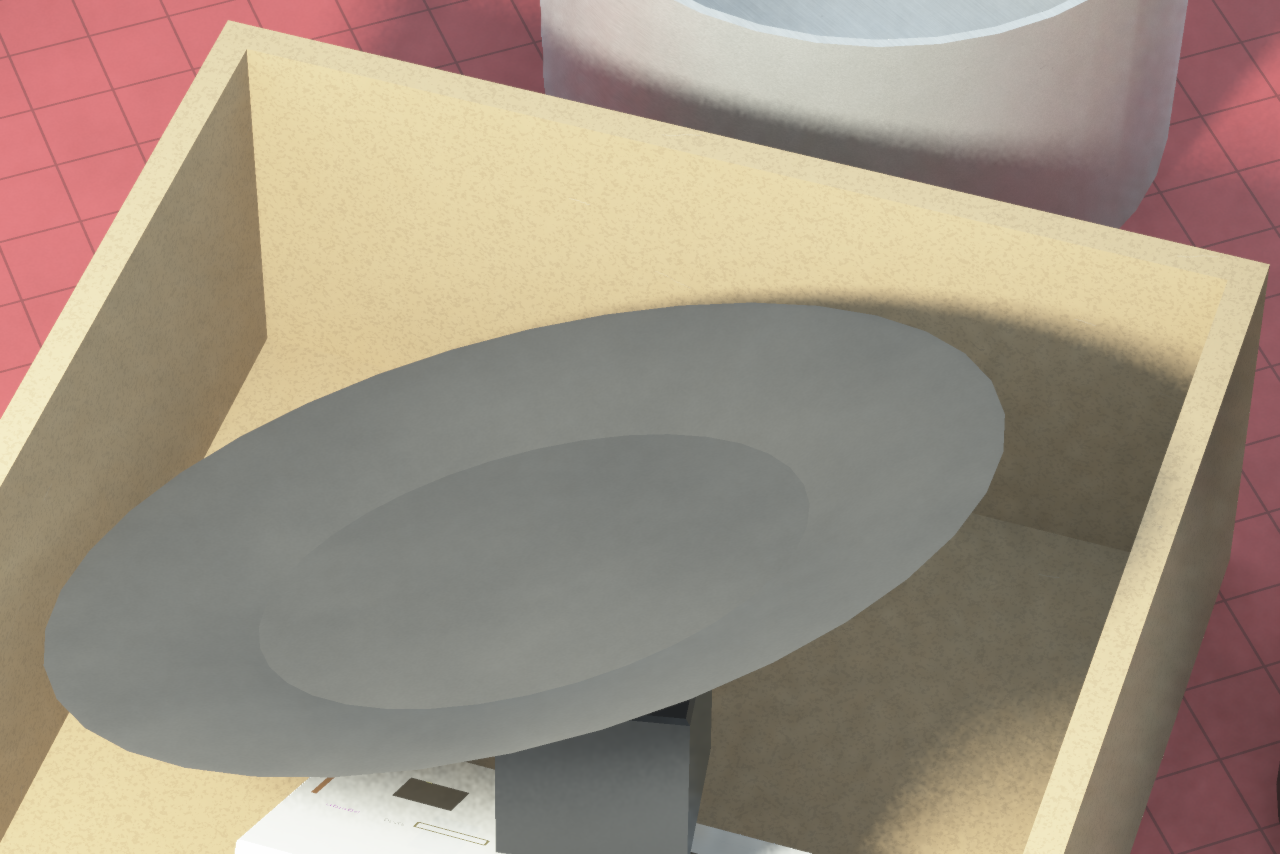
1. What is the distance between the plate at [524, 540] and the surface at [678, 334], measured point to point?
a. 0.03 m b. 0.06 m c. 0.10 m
c.
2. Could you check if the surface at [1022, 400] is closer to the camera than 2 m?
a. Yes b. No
a.
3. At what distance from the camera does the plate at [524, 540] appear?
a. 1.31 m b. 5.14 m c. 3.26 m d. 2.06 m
a.
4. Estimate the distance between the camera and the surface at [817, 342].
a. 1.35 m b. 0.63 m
a.
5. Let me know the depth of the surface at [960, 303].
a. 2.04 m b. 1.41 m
b.
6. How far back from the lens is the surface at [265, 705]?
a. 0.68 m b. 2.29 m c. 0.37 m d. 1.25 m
d.
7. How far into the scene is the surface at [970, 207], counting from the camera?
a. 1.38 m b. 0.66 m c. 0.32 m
a.
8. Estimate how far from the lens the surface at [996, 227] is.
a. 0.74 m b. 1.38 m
b.
